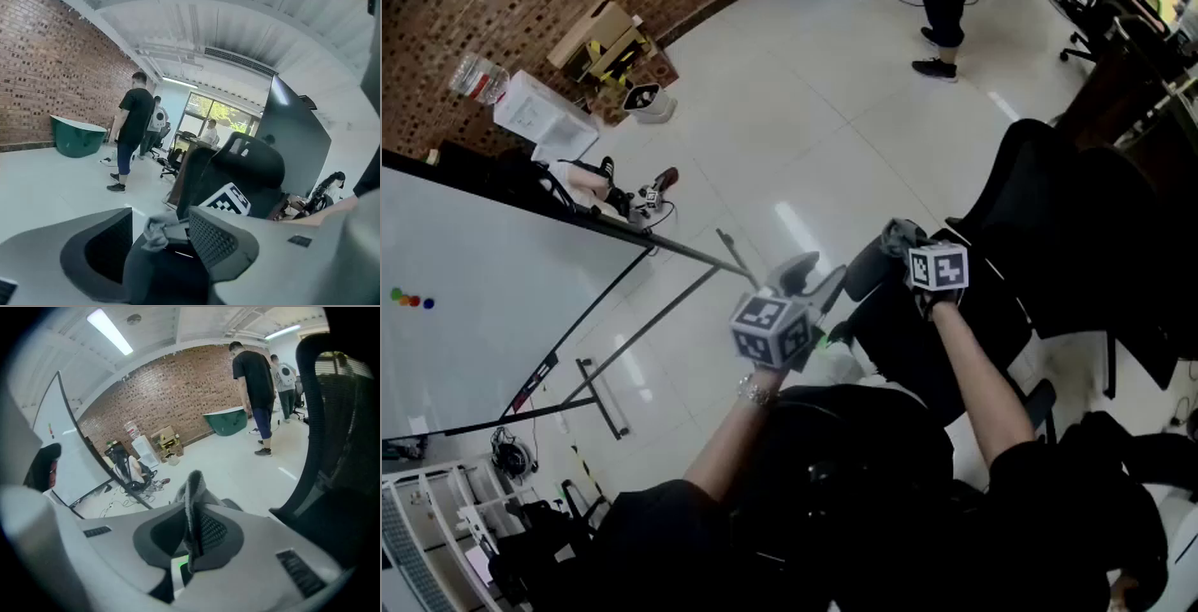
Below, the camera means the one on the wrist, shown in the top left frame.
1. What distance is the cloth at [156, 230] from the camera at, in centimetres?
28.4 centimetres
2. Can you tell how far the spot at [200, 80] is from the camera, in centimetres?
366.6 centimetres
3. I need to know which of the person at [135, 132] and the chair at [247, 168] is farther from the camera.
The person
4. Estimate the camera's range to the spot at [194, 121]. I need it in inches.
176.5 inches
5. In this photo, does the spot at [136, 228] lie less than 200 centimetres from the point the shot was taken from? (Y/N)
Y
